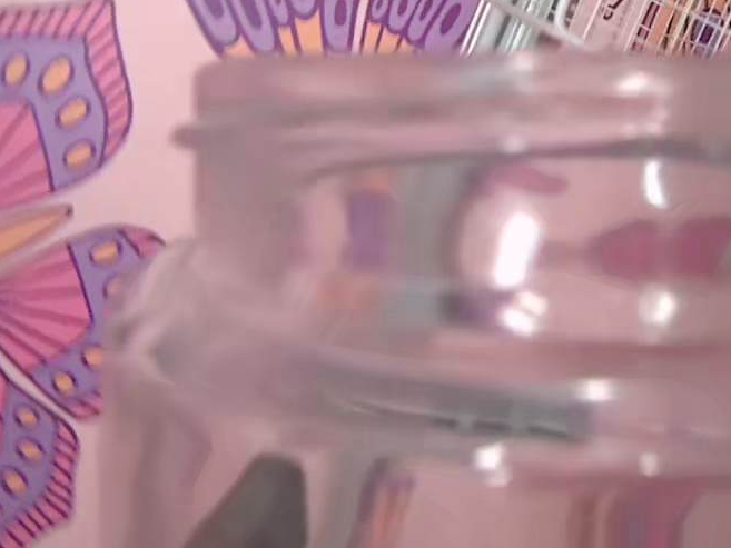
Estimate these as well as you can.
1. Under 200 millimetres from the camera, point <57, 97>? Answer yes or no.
no
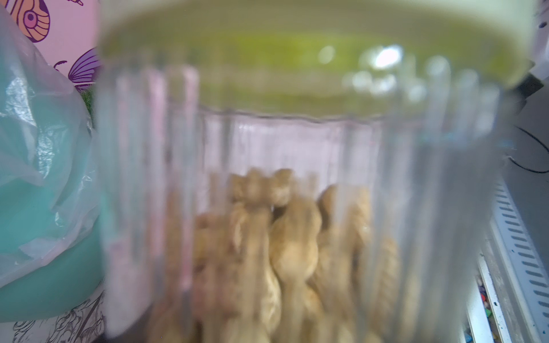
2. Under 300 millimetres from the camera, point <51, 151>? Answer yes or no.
yes
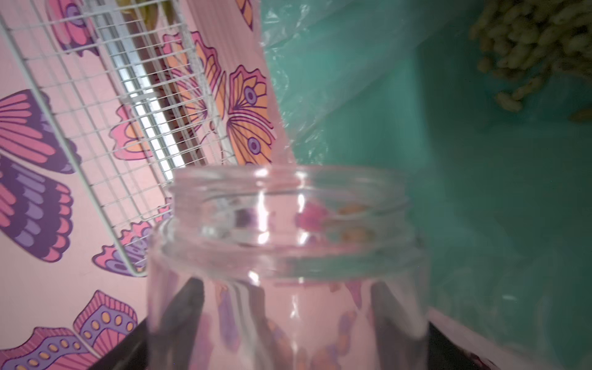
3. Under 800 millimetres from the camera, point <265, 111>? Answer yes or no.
yes
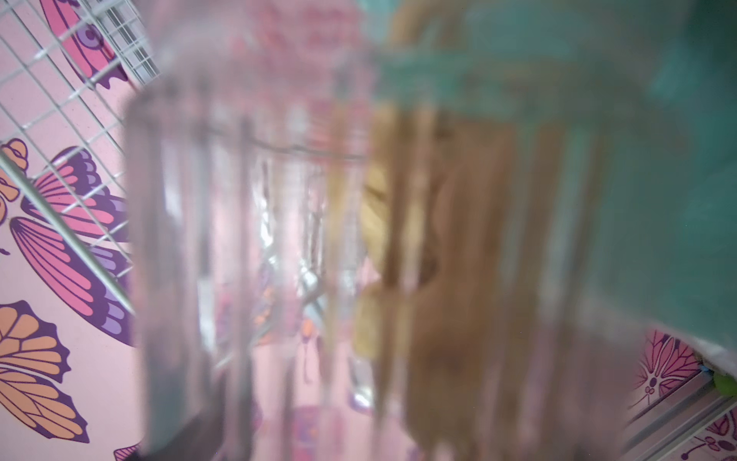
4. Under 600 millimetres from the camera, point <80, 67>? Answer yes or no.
yes
